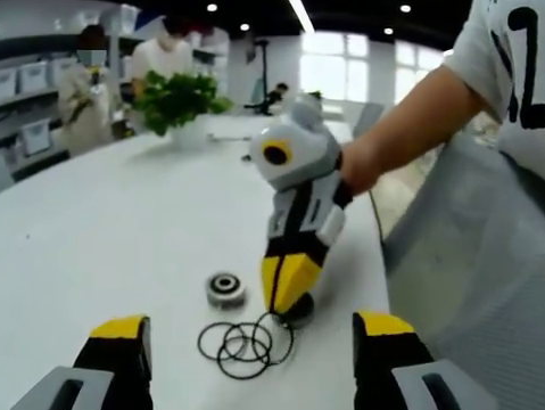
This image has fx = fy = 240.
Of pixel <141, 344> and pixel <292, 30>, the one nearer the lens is pixel <141, 344>.
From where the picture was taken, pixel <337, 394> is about 14.4 cm away.
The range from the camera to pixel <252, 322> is 21.0 cm.
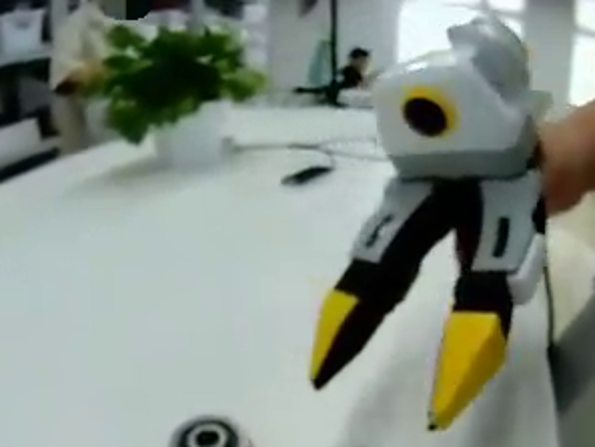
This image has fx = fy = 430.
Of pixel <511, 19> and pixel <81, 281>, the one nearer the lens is pixel <81, 281>.
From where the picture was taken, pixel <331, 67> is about 205.4 cm away.
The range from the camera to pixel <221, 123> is 84.3 cm.
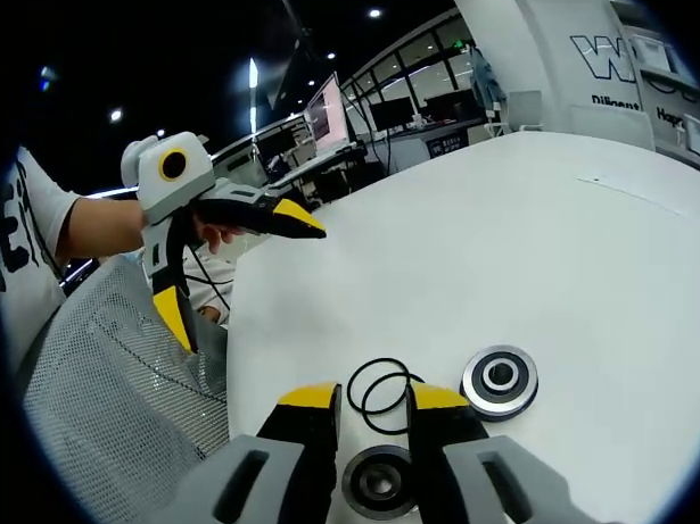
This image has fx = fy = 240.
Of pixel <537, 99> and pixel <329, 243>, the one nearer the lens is pixel <329, 243>.
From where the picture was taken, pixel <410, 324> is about 17.7 cm away.
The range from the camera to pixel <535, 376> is 8.5 cm.
